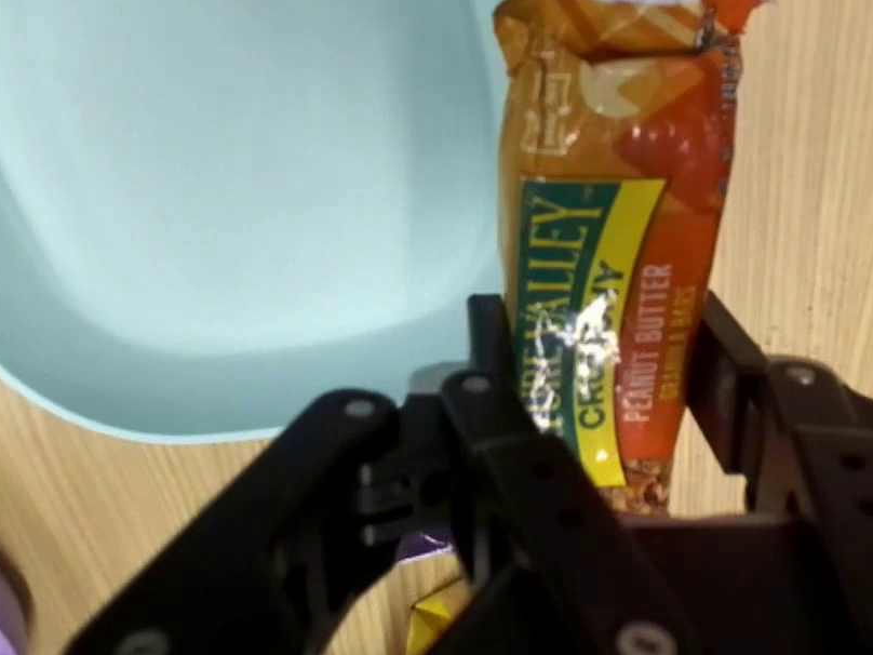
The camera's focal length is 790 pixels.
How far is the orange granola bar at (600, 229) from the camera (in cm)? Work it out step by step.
Real size ≈ 3.8 cm
Edge pixels: (501, 210), (714, 252)
Size in the image = sqrt((714 - 501)^2 + (252 - 210)^2) = 217 px
Distance = focal length * real size / size in the image = 790 * 3.8 / 217 = 13.8 cm
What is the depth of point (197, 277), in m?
0.261
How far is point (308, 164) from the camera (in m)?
0.245
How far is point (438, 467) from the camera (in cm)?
11.6
